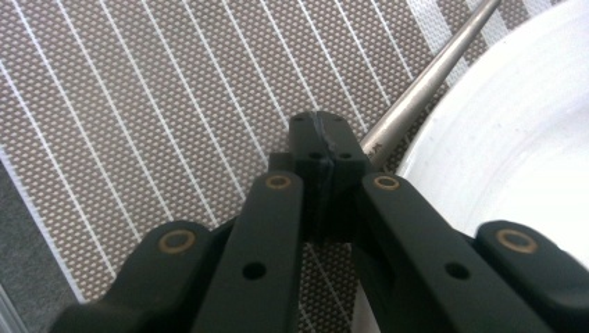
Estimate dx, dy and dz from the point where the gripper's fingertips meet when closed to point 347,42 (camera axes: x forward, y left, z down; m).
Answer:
(0.002, -0.015, -0.041)

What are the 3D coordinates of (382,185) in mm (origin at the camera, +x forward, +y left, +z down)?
(79, -23, 5)

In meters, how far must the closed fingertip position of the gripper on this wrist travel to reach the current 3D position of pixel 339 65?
0.034

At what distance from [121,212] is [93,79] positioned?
0.044 m

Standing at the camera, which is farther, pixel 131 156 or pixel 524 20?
pixel 524 20

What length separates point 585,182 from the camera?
11.3 cm

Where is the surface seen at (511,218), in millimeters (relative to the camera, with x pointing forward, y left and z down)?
(109, -79, 19)

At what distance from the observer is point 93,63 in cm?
9.8

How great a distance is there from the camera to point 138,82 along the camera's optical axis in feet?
0.326

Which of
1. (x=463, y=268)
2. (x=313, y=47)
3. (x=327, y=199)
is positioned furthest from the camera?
(x=313, y=47)

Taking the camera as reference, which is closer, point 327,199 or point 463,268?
point 463,268

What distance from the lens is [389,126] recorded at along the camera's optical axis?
0.355 feet

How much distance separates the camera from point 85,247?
96mm

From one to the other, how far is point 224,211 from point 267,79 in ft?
0.156

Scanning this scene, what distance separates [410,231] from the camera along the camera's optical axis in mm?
62

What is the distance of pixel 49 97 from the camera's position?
0.313ft

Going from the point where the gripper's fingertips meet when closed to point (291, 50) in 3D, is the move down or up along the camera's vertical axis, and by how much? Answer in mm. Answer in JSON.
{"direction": "up", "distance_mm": 36}

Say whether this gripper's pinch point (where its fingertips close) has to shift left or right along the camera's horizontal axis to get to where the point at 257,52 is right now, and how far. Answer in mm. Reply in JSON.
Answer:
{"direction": "left", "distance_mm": 18}

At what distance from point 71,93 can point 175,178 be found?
0.043 meters

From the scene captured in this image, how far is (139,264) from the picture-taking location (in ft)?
0.187

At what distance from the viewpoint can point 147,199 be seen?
0.323ft

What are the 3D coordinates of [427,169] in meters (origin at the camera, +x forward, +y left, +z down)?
(0.098, -0.043, 0.001)

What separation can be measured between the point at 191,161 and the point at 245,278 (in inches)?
2.25

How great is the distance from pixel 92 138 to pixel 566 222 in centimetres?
17.0

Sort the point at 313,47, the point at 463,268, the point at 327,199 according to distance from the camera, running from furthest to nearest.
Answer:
the point at 313,47 > the point at 327,199 > the point at 463,268

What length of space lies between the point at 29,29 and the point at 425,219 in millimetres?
129
